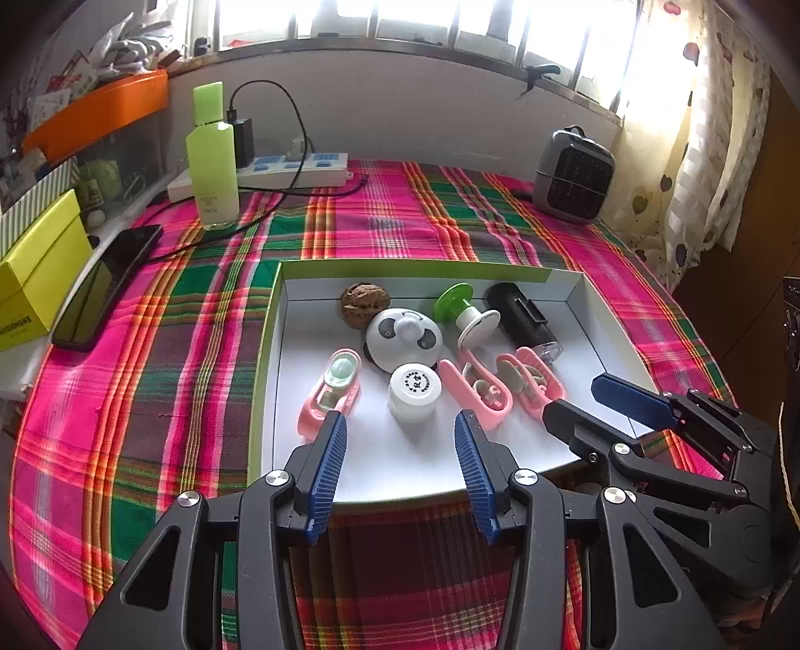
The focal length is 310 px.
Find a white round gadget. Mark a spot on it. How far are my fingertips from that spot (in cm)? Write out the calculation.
Where the fingertips would meet: pixel (399, 420), depth ≈ 13.1 cm
White round gadget: pixel (415, 387), depth ≈ 15.4 cm
Forward = object depth - fingertip depth = 15.4 - 13.1 = 2.3 cm
Right of the fingertips ≈ 0.8 cm
Down from the fingertips ≈ -1.1 cm
Total distance = √(forward² + right² + down²) = √(2.3² + 0.8² + (-1.1)²) = 2.7 cm
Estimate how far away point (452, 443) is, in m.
0.156
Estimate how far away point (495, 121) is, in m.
0.461
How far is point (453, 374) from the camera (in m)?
0.168
